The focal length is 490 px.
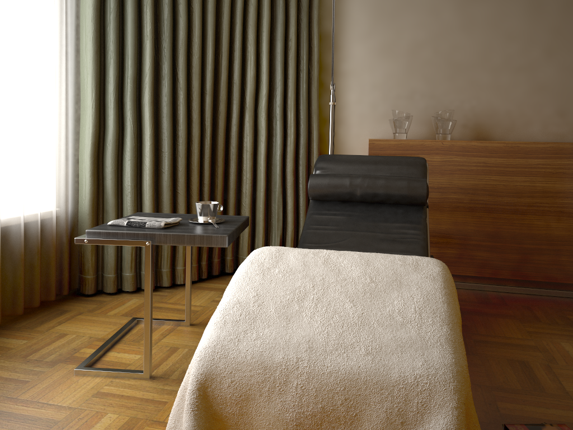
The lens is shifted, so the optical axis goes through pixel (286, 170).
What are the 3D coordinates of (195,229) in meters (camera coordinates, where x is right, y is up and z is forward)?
(-0.34, -0.22, 1.82)

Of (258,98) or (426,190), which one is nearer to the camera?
(426,190)

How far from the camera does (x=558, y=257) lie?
2861mm

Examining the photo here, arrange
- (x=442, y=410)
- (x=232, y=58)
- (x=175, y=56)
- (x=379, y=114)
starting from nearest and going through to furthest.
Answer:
(x=442, y=410) < (x=175, y=56) < (x=232, y=58) < (x=379, y=114)

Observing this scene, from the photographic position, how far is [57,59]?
2.51 m

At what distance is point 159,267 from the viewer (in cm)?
283

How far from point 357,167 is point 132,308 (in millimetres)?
1344

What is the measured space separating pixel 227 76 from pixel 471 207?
168 cm

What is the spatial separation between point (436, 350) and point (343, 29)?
2.81 meters

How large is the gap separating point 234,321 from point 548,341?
1.67m

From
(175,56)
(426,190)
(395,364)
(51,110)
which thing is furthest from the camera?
(175,56)

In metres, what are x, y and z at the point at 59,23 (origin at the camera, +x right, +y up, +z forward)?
(-1.15, 0.74, 2.51)

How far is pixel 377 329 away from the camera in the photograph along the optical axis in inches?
45.4

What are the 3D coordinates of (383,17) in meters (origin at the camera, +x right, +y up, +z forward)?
(0.68, 1.07, 3.46)

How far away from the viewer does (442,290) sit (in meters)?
1.27

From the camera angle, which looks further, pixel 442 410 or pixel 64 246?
pixel 64 246

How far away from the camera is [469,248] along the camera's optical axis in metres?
2.97

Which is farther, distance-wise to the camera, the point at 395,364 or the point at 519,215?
the point at 519,215

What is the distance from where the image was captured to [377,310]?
1212 mm

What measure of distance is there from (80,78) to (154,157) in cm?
56

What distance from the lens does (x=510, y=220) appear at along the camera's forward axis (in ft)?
9.55

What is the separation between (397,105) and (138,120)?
1.75 meters

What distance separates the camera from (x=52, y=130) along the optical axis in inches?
95.7
